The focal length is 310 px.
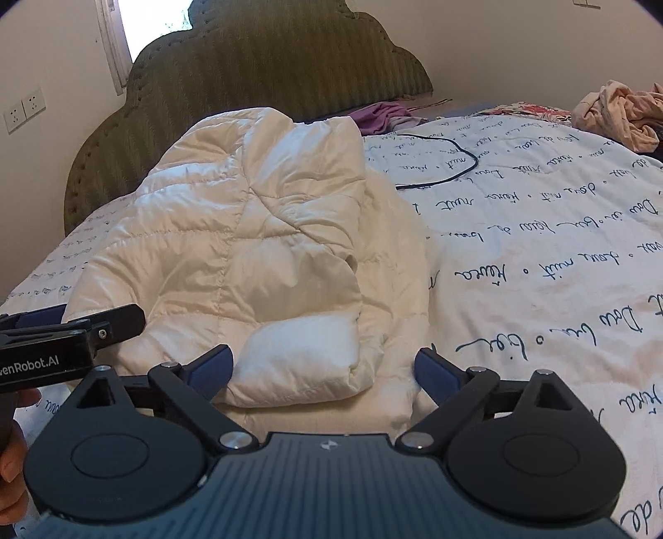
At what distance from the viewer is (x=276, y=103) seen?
111.4 centimetres

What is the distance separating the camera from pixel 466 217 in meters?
0.285

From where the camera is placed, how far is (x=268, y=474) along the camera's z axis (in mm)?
47

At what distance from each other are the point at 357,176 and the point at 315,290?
0.323 feet

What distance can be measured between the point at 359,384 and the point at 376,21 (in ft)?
6.075

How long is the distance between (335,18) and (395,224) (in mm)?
1498

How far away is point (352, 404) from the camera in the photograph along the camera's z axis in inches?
5.04

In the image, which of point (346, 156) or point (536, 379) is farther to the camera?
point (346, 156)

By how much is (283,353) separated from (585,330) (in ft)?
0.615

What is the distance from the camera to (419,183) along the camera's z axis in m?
0.371

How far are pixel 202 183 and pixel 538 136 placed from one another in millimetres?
471

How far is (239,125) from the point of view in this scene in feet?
0.873

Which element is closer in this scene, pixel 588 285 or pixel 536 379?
pixel 536 379

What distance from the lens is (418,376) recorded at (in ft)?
0.437

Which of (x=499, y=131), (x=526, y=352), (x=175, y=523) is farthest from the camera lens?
(x=499, y=131)

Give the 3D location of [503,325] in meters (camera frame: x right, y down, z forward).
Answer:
(0.111, 0.030, 0.172)

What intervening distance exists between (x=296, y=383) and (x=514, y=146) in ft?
1.520

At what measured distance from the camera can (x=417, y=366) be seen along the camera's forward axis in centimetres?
13.4

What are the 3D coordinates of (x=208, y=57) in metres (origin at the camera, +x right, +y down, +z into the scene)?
(-0.443, -0.816, 0.857)

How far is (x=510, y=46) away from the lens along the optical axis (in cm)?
116.1

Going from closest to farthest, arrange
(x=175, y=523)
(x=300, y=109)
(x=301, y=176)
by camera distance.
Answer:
(x=175, y=523) < (x=301, y=176) < (x=300, y=109)

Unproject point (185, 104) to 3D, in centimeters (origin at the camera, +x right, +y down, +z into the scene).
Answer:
(-51.0, -62.0, 88.6)

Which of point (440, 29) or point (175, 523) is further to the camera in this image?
point (440, 29)
